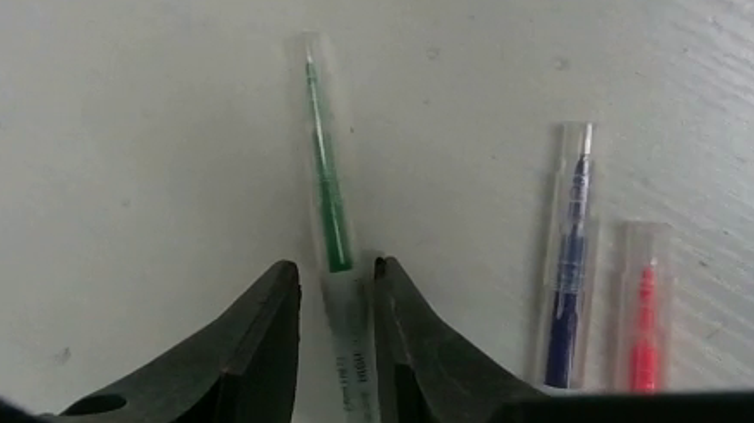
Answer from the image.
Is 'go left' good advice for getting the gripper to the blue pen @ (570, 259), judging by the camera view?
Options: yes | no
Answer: no
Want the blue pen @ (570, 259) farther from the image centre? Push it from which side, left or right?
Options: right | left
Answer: left
